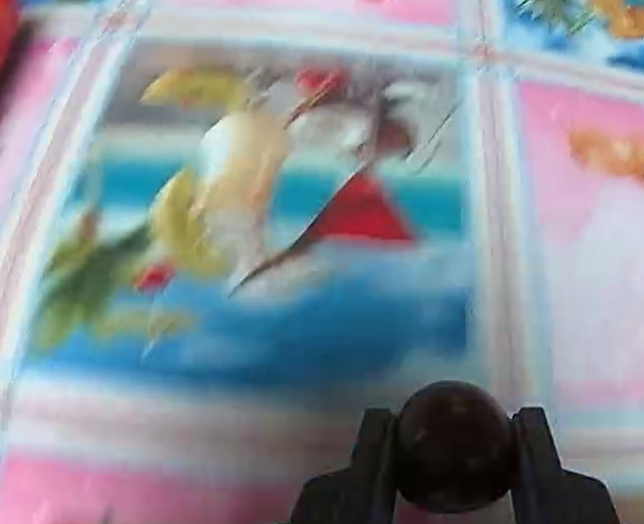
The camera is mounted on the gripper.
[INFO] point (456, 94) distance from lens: 20.2 cm
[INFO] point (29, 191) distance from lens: 17.2 cm
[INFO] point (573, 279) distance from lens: 16.8 cm
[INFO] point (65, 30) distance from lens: 20.9 cm
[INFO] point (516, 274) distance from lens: 16.7 cm
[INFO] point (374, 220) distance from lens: 17.4 cm
